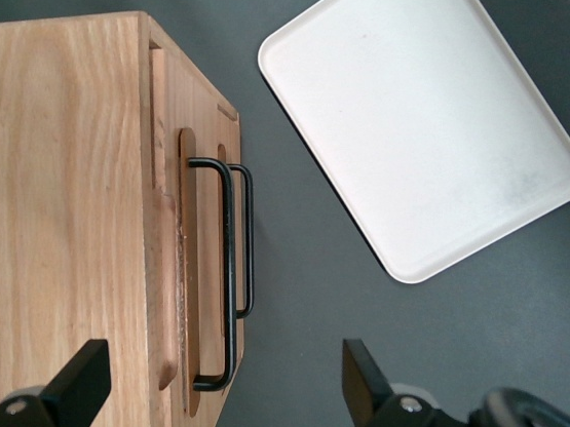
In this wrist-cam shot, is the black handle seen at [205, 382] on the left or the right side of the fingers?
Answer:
I'm going with left.
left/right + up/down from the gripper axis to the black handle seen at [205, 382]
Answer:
It's 2.0 cm left and 8.7 cm down.
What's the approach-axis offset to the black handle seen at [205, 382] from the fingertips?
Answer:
About 11.9 cm, forward only.
